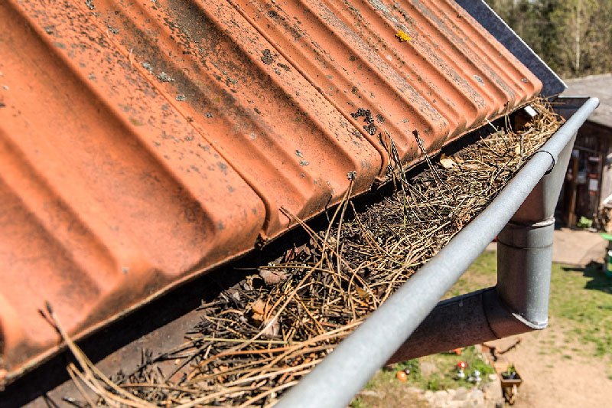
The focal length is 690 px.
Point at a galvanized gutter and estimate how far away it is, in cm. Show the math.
Pixel: (425, 288)
Endpoints: (308, 406), (597, 100)
Apparent span = √((597 - 308)² + (406 - 100)²) = 421 px
Physical span ≈ 40.0 cm
Depth = focal length × physical span / apparent span = 690 × 40.0 / 421 = 65.6 cm
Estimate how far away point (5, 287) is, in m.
0.625
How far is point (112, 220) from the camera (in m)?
0.690
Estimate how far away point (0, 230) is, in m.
0.647
